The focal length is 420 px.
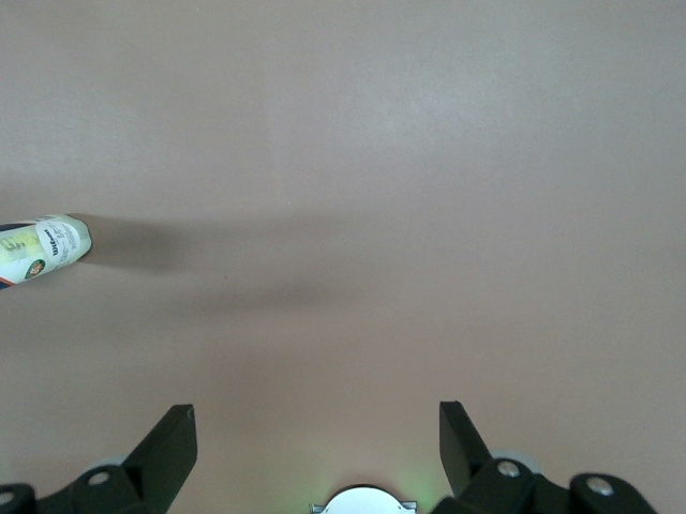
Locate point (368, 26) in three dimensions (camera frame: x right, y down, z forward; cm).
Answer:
(2.9, -30.3, 53.6)

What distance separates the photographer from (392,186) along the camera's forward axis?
588 millimetres

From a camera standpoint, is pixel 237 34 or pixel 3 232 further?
pixel 237 34

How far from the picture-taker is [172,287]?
0.633 m

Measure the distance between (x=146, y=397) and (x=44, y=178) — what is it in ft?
1.225

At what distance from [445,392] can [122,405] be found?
53.4 cm

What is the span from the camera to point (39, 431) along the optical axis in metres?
0.703

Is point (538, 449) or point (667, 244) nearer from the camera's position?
point (667, 244)

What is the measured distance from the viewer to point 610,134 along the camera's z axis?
0.563 metres

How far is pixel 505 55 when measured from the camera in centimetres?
54.1

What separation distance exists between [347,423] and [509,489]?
631 mm

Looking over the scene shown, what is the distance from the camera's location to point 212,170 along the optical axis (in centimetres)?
58.7

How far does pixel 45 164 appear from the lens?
589 mm

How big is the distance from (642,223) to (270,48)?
576 millimetres

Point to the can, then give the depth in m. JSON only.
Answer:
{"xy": [43, 248], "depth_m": 0.508}

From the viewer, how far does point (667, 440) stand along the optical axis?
681 millimetres

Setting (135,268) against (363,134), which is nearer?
(363,134)

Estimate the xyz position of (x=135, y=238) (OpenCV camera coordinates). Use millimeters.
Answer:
(-312, -30, 614)
